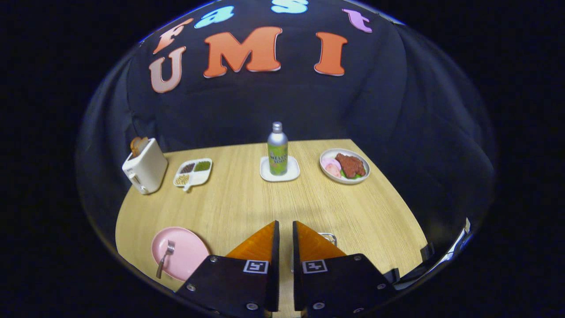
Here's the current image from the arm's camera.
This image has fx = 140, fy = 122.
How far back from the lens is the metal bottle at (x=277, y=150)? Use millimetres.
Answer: 425 mm
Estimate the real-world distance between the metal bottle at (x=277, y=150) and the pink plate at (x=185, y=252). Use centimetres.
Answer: 43.5 cm
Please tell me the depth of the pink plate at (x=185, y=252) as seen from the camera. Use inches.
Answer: 9.3 in
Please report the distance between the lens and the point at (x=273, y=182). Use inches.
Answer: 18.9 in
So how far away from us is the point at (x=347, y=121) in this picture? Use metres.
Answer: 0.711 m
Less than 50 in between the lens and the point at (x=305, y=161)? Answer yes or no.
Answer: Yes
